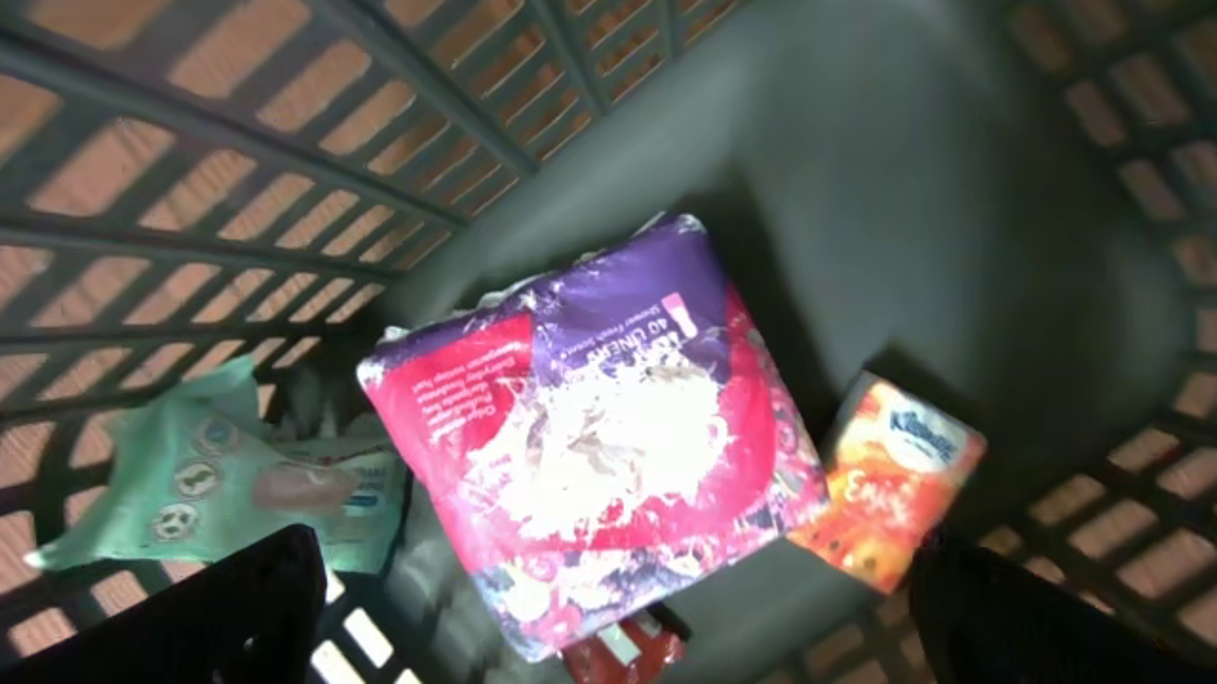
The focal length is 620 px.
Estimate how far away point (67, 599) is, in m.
0.185
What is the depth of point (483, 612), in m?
0.286
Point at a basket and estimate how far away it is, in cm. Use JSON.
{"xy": [989, 190], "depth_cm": 24.4}
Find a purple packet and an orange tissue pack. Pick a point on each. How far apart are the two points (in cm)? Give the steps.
Purple packet: at (609, 418), depth ≈ 20.9 cm
Orange tissue pack: at (888, 481), depth ≈ 23.7 cm
Gap in the image plane ≈ 11.1 cm
Depth gap = 23.7 − 20.9 = 2.8 cm
Straight-line distance = √(gap in the image plane² + depth gap²) = √(11.1² + 2.8²) = 11.4 cm
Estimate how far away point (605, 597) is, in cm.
21.1
